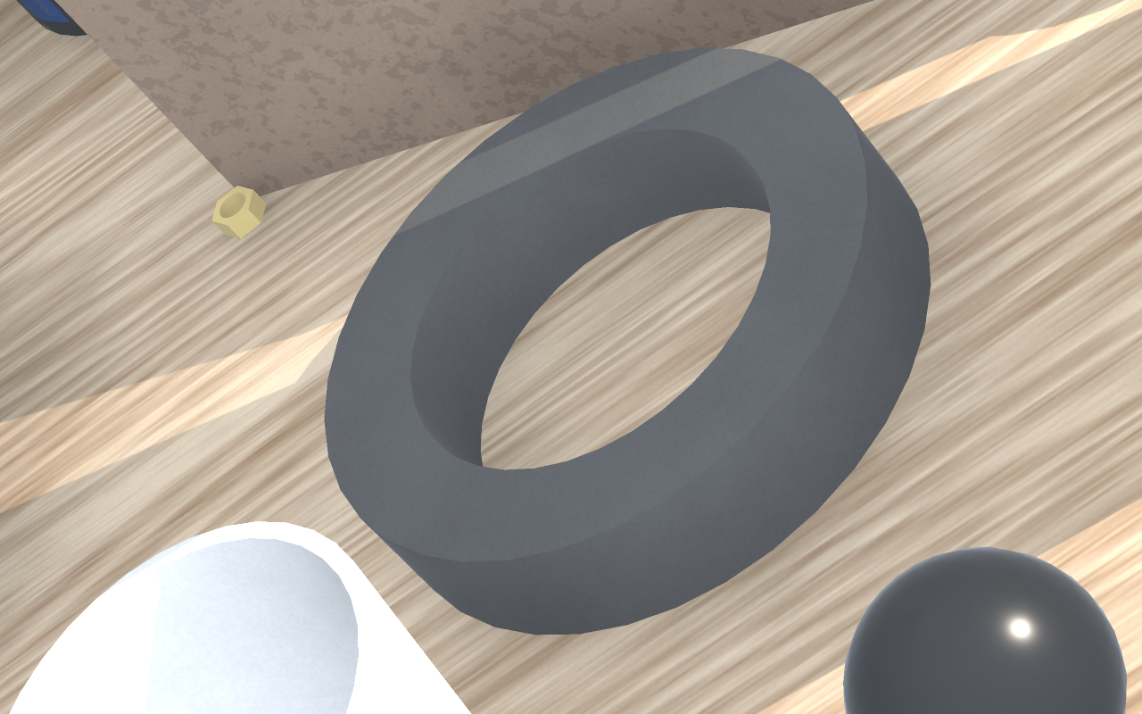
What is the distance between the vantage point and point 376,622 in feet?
1.68

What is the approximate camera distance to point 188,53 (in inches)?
28.66

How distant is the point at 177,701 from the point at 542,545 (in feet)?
0.26

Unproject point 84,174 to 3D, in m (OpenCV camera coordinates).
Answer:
(-0.110, -0.041, 0.803)

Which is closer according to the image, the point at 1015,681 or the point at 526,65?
the point at 1015,681

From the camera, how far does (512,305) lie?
2.244ft

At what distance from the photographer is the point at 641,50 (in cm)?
70.9

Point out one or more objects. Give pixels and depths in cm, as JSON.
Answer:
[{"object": "nut", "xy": [239, 211], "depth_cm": 75.3}]

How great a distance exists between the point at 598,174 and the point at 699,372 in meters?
0.05

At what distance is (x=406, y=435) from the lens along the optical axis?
648 millimetres

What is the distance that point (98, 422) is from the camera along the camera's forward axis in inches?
29.29

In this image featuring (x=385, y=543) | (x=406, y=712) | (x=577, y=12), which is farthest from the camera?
(x=577, y=12)

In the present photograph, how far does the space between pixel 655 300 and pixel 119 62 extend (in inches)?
5.30

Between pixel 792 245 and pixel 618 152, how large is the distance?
0.06 meters

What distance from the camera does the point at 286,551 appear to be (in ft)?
1.76

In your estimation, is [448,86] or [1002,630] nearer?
[1002,630]

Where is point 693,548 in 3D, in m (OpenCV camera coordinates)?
(0.021, 0.033, 0.610)

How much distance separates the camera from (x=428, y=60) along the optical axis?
2.362ft
